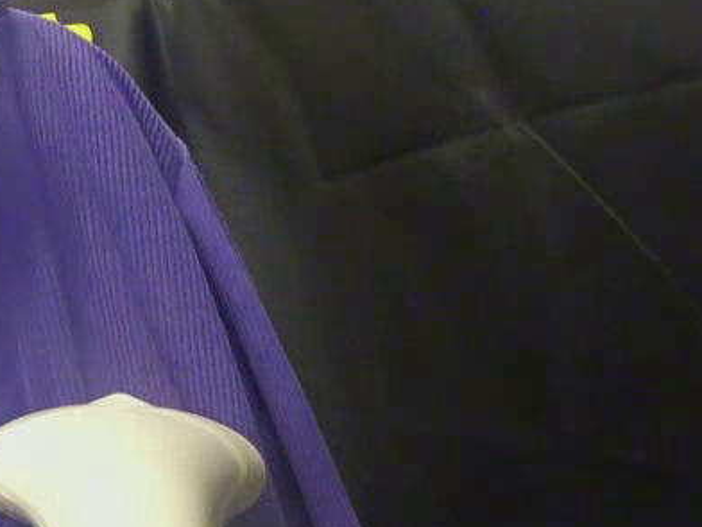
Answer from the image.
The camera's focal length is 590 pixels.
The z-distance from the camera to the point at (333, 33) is 0.80 m.
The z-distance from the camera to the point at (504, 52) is 0.61 m.
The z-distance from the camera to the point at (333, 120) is 0.83 m.
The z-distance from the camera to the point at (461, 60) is 0.66 m.
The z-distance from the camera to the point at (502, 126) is 0.63 m.
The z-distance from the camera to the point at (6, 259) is 0.22 m.
